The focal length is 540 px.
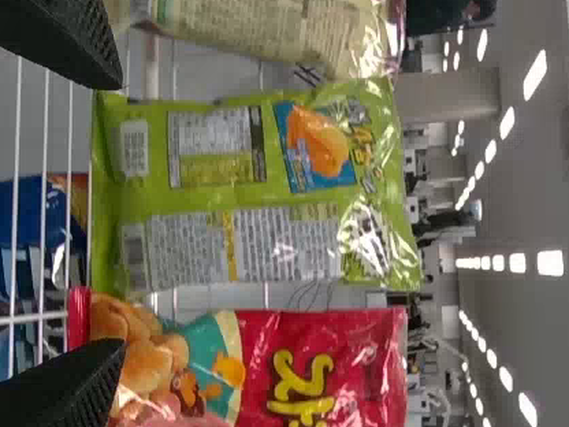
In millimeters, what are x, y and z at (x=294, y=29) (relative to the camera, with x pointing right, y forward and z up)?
(8, 397, 136)

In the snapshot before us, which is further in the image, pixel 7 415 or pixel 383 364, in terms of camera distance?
pixel 383 364

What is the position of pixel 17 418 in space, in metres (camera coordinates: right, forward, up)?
(-0.052, 0.109, -0.040)

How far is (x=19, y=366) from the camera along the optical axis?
40.1 cm

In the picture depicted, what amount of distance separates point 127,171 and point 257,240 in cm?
10.0

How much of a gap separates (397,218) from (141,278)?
0.602 ft

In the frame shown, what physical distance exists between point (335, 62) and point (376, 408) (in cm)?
25.7

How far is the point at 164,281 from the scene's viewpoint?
365 millimetres

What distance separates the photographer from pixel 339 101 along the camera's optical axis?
1.328ft

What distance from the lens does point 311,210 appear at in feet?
1.219

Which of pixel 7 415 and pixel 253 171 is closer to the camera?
pixel 7 415

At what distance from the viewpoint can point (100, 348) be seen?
143mm

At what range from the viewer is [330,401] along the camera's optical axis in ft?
1.192

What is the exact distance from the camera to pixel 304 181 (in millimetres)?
374

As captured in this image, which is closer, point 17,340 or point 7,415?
point 7,415

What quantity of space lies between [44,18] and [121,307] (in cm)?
25.3

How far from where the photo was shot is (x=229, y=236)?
1.195ft

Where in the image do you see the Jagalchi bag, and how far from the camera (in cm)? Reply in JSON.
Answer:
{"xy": [300, 426], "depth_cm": 35.4}
